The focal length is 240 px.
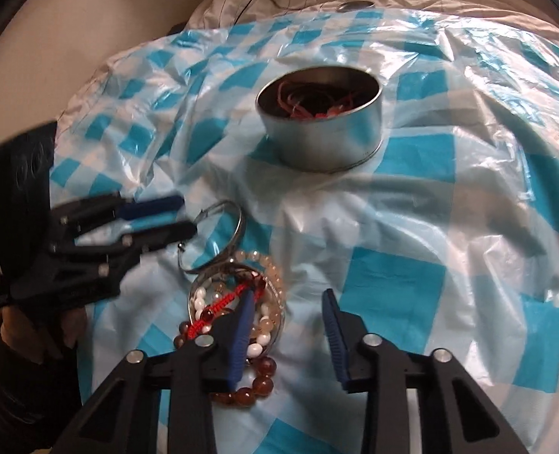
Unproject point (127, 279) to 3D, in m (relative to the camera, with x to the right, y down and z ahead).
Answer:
(-0.129, 0.042, 0.167)

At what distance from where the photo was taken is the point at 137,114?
345 mm

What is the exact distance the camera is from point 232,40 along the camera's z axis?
18.00 inches

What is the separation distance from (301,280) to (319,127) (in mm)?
96

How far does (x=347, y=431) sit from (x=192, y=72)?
1.893 ft

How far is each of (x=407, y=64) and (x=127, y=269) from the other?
34.0 centimetres

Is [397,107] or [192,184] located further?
[192,184]

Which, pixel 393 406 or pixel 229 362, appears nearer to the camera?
pixel 393 406

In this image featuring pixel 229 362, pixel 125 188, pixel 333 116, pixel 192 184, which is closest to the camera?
pixel 229 362

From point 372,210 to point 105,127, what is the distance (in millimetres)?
468

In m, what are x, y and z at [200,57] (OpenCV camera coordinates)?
(-0.191, -0.406, 0.433)

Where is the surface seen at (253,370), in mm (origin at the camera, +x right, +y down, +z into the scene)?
(-15, 82, 117)

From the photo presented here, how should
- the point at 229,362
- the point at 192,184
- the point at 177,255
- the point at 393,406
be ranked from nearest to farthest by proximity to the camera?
the point at 393,406
the point at 229,362
the point at 177,255
the point at 192,184

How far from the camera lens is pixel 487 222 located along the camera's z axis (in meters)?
0.100

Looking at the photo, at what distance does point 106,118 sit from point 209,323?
1.465 ft

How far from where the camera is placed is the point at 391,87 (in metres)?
0.196

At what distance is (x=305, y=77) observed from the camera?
0.186 metres

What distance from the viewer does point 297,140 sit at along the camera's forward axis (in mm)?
155

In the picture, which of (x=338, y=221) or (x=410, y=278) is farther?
(x=338, y=221)

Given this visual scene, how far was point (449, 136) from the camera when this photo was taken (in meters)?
0.133

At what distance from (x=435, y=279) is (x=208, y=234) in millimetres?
163

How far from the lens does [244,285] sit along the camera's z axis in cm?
14.9

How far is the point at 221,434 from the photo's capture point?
93 mm
